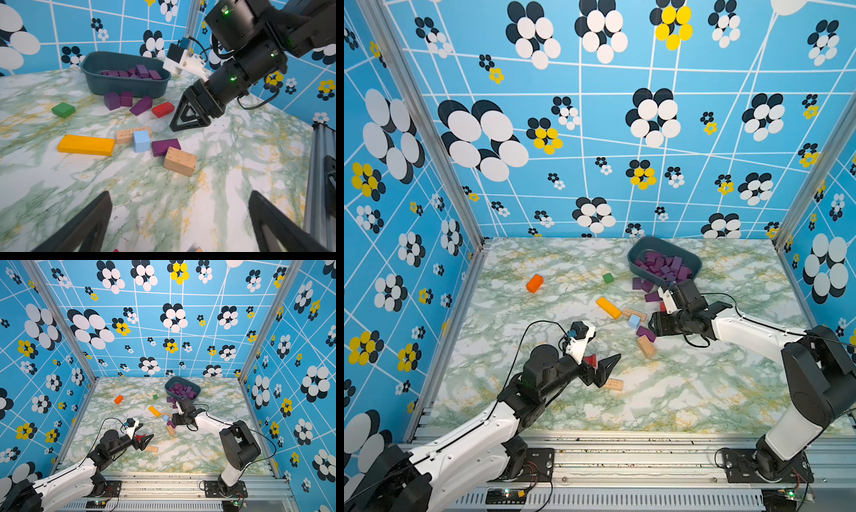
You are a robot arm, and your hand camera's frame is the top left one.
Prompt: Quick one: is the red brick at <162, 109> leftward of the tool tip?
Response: Yes.

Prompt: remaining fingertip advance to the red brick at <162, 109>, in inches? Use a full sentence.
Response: The approach depth from the fingertips to the red brick at <162, 109> is about 12.0 in.

